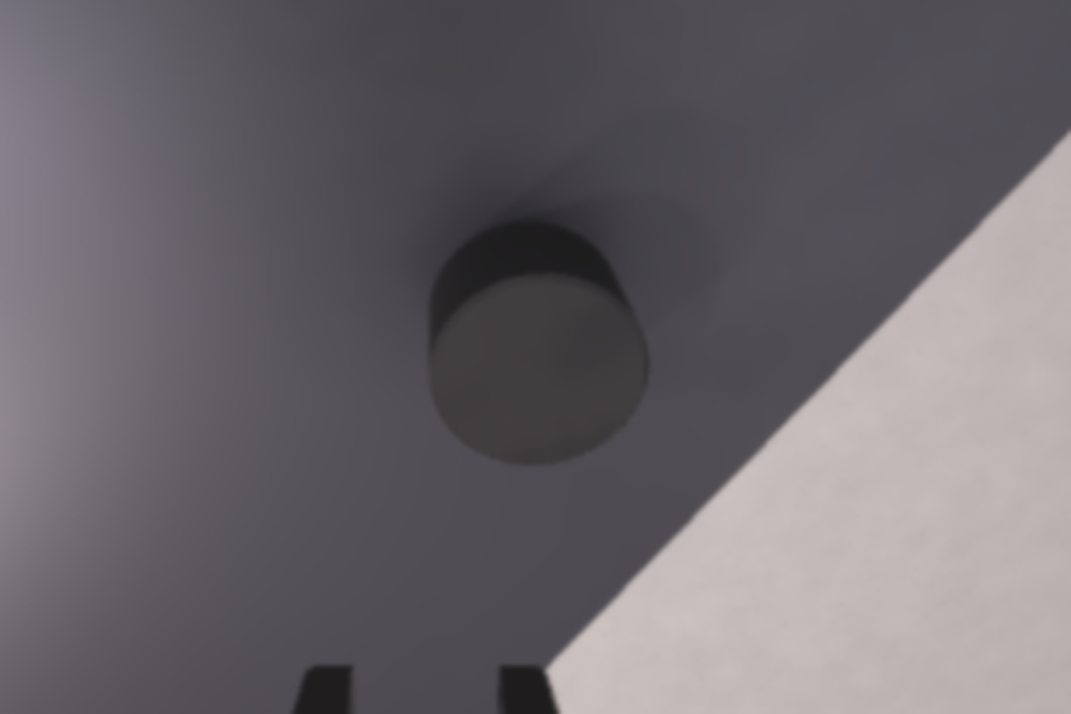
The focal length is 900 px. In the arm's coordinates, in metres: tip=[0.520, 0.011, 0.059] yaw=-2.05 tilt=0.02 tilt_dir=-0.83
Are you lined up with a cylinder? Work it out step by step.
Cylinder: at (533, 344)
Where the gripper would land: (425, 433)
Offset right in the image ≈ 0.016 m
Offset up in the image ≈ 0.032 m
Image right, in the arm's axes = (cos(yaw), sin(yaw)) = (cos(-2.05), sin(-2.05)) = (-0.461, -0.887)
Image up, in the arm's axes = (-sin(yaw), cos(yaw)) = (0.887, -0.461)
Move = offset right × image right + offset up × image up = 0.016 × (-0.461, -0.887) + 0.032 × (0.887, -0.461) = (0.021, -0.029) m
New position = tip + move = (0.520, 0.011) + (0.021, -0.029) = (0.541, -0.018) m
Distance to move = √(0.021² + (-0.029)²) = 0.036 m
Lined up (within 0.02 m)? 0.036 ≥ 0.02, so no
